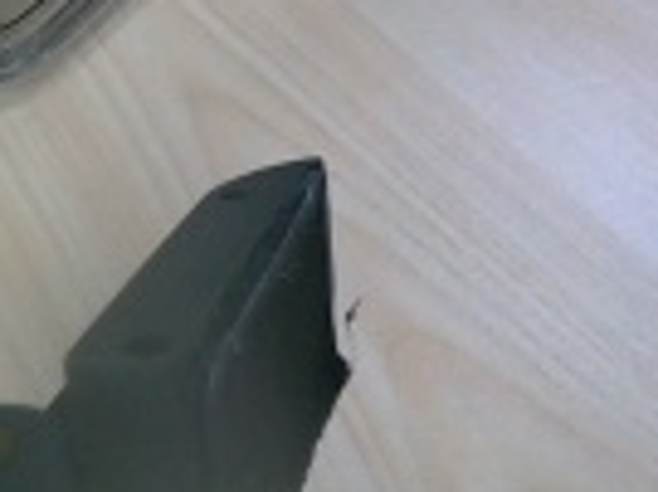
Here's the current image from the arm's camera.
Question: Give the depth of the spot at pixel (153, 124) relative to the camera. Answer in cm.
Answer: 23.8 cm

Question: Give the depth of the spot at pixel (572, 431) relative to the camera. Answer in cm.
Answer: 15.2 cm

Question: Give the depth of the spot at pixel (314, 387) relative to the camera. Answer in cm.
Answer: 10.1 cm

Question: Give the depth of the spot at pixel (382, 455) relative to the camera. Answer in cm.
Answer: 16.9 cm

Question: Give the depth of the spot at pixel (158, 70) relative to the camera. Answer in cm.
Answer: 24.6 cm

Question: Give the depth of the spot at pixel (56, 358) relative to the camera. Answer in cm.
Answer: 22.0 cm

